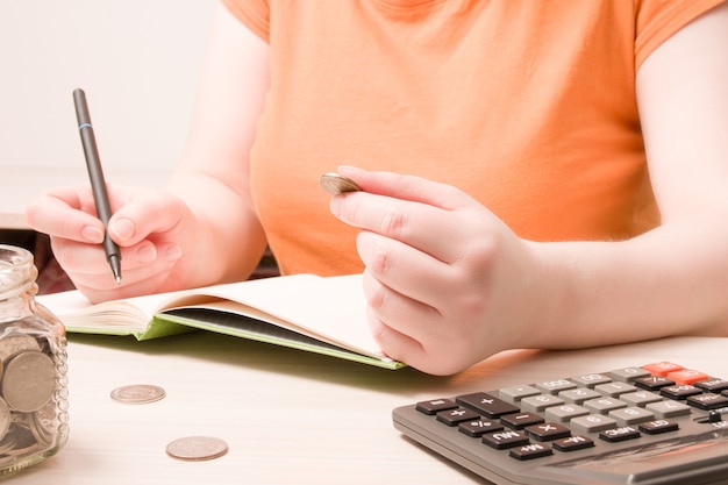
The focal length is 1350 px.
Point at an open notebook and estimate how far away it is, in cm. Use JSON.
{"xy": [240, 313], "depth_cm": 73.9}
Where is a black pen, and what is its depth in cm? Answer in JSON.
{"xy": [97, 180], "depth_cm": 87.3}
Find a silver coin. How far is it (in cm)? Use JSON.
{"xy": [197, 448], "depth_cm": 60.8}
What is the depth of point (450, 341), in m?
0.673
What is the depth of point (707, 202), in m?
0.847
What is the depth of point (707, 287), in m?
0.800
